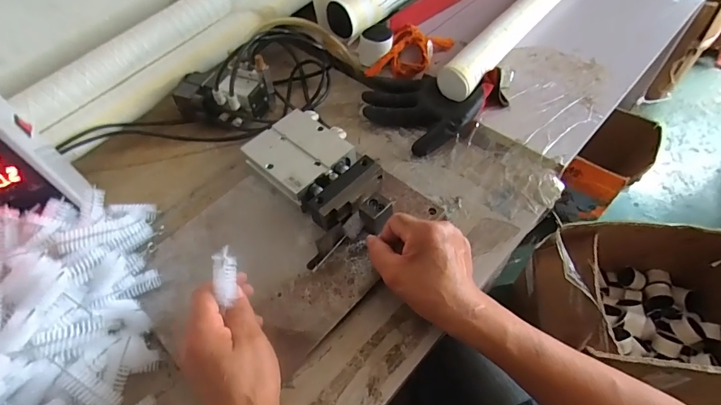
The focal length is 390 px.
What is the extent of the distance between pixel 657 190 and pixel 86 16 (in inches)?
63.79

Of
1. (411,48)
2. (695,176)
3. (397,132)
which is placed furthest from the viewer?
(695,176)

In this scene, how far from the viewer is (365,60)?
0.616 m

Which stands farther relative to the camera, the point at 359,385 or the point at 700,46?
the point at 700,46

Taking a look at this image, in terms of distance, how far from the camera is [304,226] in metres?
0.463

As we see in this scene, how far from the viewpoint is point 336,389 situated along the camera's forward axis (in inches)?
14.44

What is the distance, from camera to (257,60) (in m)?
0.547

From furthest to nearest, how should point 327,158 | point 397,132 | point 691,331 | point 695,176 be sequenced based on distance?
point 695,176 → point 691,331 → point 397,132 → point 327,158

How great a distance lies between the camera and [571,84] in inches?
22.54

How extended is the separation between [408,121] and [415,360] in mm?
325

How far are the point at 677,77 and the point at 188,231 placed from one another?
1.876 m

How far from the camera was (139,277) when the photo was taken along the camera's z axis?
1.383ft

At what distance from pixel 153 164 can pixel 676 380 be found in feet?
3.139

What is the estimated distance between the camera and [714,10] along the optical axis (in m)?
1.324

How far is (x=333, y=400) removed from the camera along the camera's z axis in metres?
0.361

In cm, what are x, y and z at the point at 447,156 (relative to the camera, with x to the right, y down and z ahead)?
(11.7, -6.2, 52.0)

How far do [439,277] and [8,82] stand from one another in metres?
0.628

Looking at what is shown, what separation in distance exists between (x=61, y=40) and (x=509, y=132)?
636 millimetres

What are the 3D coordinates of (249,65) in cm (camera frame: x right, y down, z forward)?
(-15.9, -19.6, 55.5)

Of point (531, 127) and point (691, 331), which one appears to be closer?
point (531, 127)

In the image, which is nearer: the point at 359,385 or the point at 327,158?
the point at 359,385

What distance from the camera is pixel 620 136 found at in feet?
3.723

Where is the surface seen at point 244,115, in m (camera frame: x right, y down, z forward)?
(-0.168, -0.126, 0.561)
